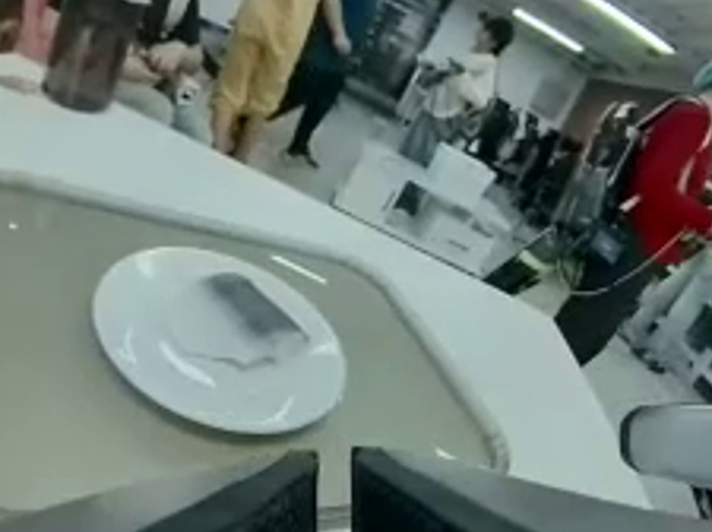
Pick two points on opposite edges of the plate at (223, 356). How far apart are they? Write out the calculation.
Physical size ≈ 15.3 cm
Edge pixels: (93, 299), (342, 382)
Apparent size = √((342 − 93)² + (382 − 299)²) = 262 px
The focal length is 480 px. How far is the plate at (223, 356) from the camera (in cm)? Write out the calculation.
Depth = focal length × physical size / apparent size = 480 × 15.3 / 262 = 28.0 cm
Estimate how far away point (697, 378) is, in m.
2.886
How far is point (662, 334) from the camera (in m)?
3.052
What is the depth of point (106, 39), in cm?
47.4
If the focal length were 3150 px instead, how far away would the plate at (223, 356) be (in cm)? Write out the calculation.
Depth = focal length × physical size / apparent size = 3150 × 15.3 / 262 = 184.0 cm
